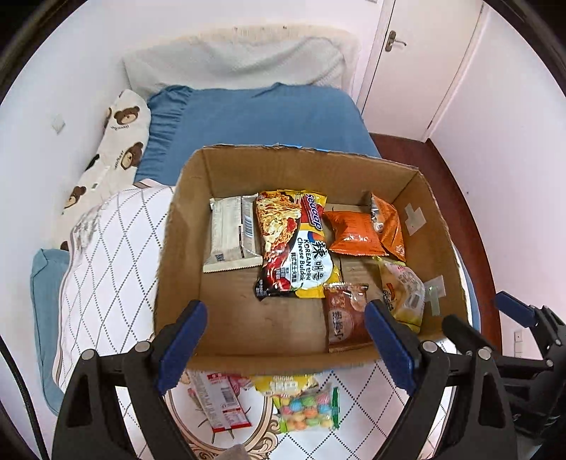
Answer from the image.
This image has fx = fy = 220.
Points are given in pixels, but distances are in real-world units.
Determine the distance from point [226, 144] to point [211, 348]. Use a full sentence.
Going straight from point [226, 144] to point [211, 348] covers 0.265 m.
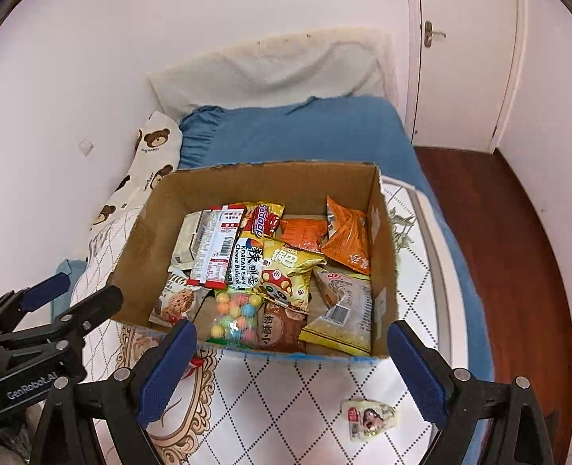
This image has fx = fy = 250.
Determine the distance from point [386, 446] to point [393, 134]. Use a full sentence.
Going straight from point [386, 446] to point [393, 134] covers 1.198 m.
